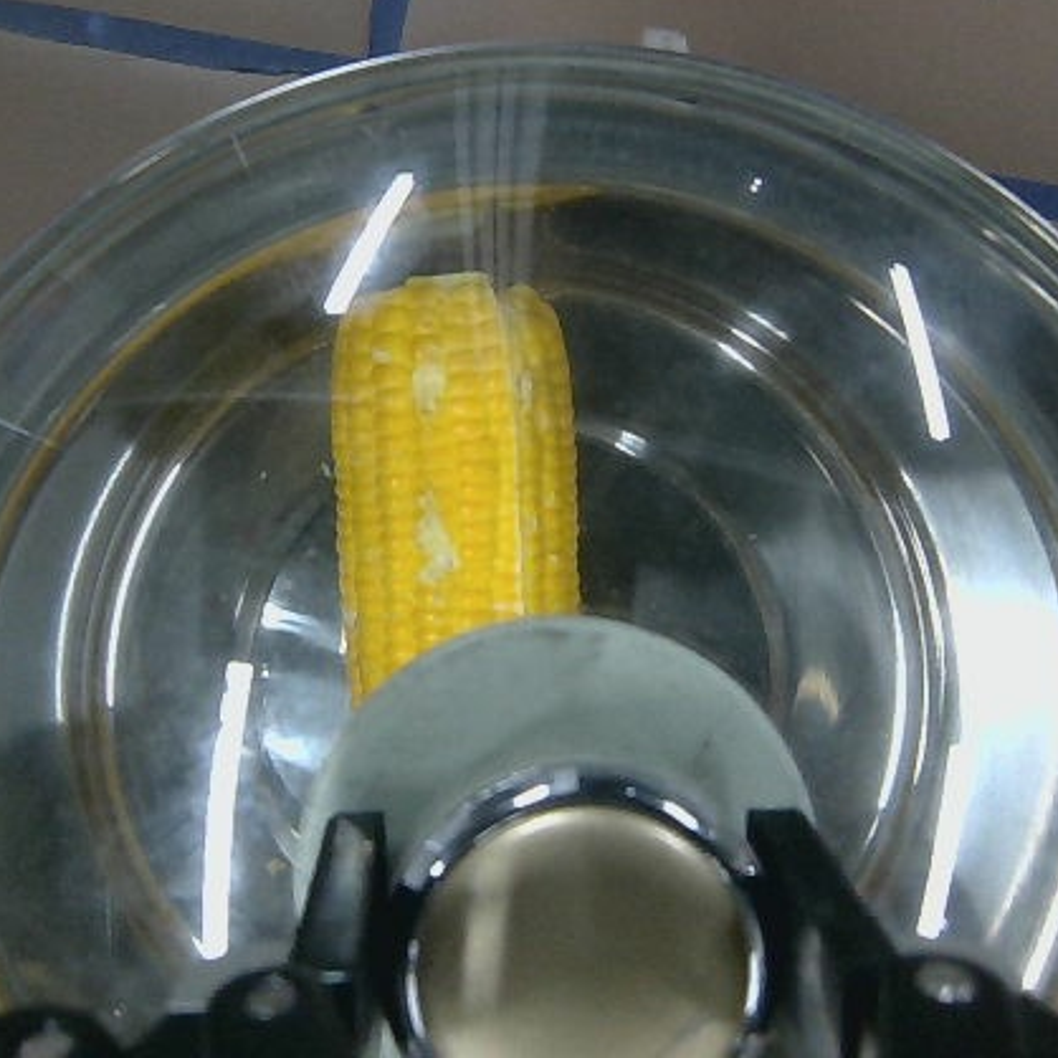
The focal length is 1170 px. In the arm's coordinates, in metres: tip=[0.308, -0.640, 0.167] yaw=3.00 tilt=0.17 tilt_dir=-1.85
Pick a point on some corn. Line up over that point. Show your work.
Corn: at (454, 411)
Spot straight below the gripper: (567, 882)
Gap right in the picture ≈ -0.014 m
Gap up in the picture ≈ 0.072 m
Picture right, in the arm's axes = (cos(yaw), sin(yaw)) = (cos(3.00), sin(3.00)) = (-0.990, 0.141)
Picture up, in the arm's axes = (-sin(yaw), cos(yaw)) = (-0.141, -0.990)
Move = gap right × picture right + gap up × picture up = -0.014 × (-0.990, 0.141) + 0.072 × (-0.141, -0.990) = (0.004, -0.073) m
New position = tip + move = (0.308, -0.640) + (0.004, -0.073) = (0.312, -0.713) m
Length of the move = √(0.004² + (-0.073)²) = 0.073 m
Already lined up (within 0.02 m)? 0.073 ≥ 0.02, so no
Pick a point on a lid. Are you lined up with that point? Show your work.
Lid: at (897, 469)
Spot straight below the gripper: (567, 882)
Gap right in the picture ≈ 0.079 m
Gap up in the picture ≈ 0.060 m
Picture right, in the arm's axes = (cos(yaw), sin(yaw)) = (cos(3.00), sin(3.00)) = (-0.990, 0.141)
Picture up, in the arm's axes = (-sin(yaw), cos(yaw)) = (-0.141, -0.990)
Move = gap right × picture right + gap up × picture up = 0.079 × (-0.990, 0.141) + 0.060 × (-0.141, -0.990) = (-0.087, -0.048) m
New position = tip + move = (0.308, -0.640) + (-0.087, -0.048) = (0.221, -0.688) m
Length of the move = √((-0.087)² + (-0.048)²) = 0.099 m
Lined up (within 0.02 m)? 0.099 ≥ 0.02, so no
